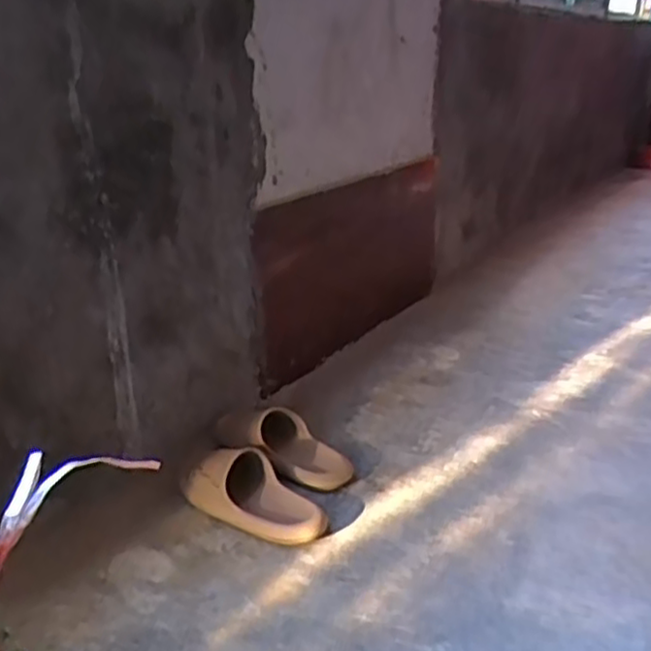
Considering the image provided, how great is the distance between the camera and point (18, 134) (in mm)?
852

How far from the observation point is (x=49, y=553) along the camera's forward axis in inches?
38.15

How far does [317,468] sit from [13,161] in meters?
0.640

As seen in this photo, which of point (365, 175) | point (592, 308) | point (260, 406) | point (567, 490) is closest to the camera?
point (567, 490)

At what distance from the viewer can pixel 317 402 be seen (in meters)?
1.443

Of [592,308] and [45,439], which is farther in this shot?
[592,308]

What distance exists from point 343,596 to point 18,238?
61.2 cm

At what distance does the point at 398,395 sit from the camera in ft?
4.681

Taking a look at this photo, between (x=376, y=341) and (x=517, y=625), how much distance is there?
31.81 inches

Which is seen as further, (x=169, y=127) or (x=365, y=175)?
(x=365, y=175)

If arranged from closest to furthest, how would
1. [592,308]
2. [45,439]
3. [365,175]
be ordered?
[45,439], [365,175], [592,308]

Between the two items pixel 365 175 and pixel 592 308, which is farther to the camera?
pixel 592 308

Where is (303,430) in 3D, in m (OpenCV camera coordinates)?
(-0.038, 0.179, 1.219)

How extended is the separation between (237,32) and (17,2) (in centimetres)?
32.3

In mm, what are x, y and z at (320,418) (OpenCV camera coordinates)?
(-10, 189, 1443)

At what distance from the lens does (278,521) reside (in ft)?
3.382

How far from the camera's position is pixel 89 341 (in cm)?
102.9

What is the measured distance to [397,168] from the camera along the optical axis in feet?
5.296

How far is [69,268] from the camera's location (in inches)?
37.66

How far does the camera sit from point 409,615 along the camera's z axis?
35.30 inches

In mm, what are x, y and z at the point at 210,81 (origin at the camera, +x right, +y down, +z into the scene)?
(-165, -348, 1034)

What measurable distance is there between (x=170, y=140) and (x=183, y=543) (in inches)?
22.78

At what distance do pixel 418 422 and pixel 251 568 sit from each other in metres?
0.452
